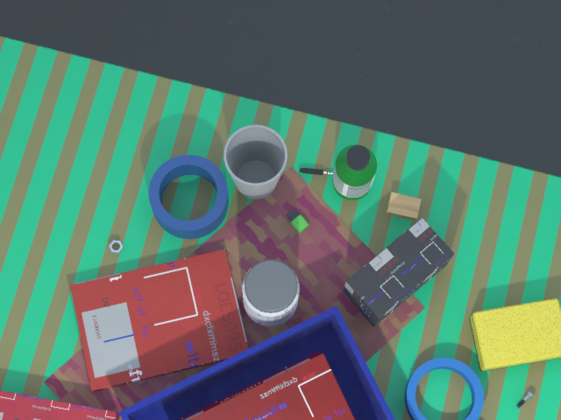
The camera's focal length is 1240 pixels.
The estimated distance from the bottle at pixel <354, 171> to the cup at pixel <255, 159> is 0.16 meters.
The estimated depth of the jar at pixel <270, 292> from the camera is 1.52 meters.
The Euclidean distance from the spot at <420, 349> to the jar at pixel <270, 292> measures 0.23 meters.
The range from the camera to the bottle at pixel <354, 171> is 1.57 meters.
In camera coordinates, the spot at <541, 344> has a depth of 1.59 meters.
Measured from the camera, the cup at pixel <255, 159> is 1.67 meters away.
